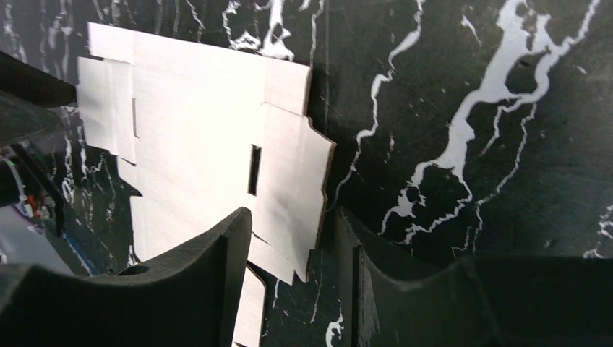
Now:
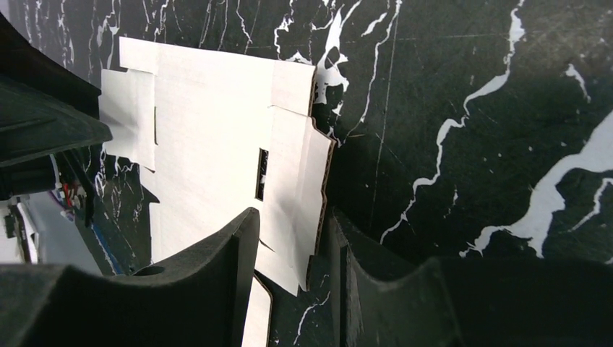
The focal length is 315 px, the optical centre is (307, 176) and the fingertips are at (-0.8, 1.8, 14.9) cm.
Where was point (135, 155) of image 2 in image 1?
[115, 146]
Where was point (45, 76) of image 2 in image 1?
[3, 75]
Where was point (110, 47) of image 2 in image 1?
[65, 48]
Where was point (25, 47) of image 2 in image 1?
out of view
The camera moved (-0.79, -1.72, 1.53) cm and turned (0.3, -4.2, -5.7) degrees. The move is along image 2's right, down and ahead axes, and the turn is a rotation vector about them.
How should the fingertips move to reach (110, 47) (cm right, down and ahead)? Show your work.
Same point in image 1: (65, 48)
Lens distortion: small
Corrected for the turn = (65, 48) rotated by (-0.3, 4.2, 5.7) degrees = (113, 35)
Shift in y = 35 - 47 = -12 px
Pixels from centre = 35 - 176 = -141 px
Depth = (focal length × move down - pixels from centre × move ahead) / shift = (315 × (-1.72) - (-141) × 1.53) / (-12) = (-541.8 - (-215.73)) / (-12) = -326.07 / (-12) = 27.2 cm
Right of the camera ≈ -17.2 cm
Down from the camera ≈ -11.3 cm
Offset = (right, down, depth) - fingertips = (-17.2, -11.3, 27.2) - (-0.8, 1.8, 14.9) = (-16.4, -13.1, 12.3) cm
Between the fingers? no
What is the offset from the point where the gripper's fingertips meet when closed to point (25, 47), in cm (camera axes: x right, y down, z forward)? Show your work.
Same point in image 1: out of view, so can't triangulate
Estimated depth ≈ 23.9 cm
Right of the camera ≈ -21.7 cm
Down from the camera ≈ -10.0 cm
Offset = (right, down, depth) - fingertips = (-21.7, -10.0, 23.9) - (-0.8, 1.8, 14.9) = (-20.9, -11.8, 9.0) cm
Between the fingers? no
